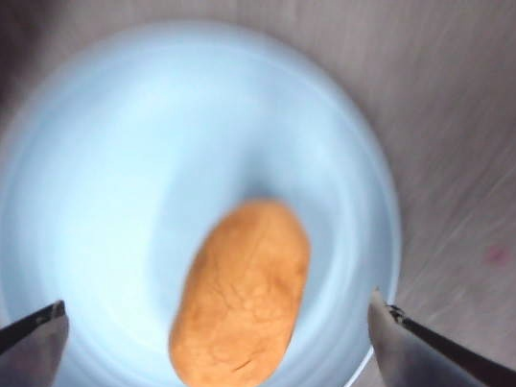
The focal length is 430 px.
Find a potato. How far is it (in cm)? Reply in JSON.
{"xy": [234, 326], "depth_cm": 17.6}
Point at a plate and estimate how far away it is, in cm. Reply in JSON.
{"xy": [176, 122], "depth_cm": 22.8}
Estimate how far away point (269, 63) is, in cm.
21.0
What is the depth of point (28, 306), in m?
0.22
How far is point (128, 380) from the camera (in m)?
0.23
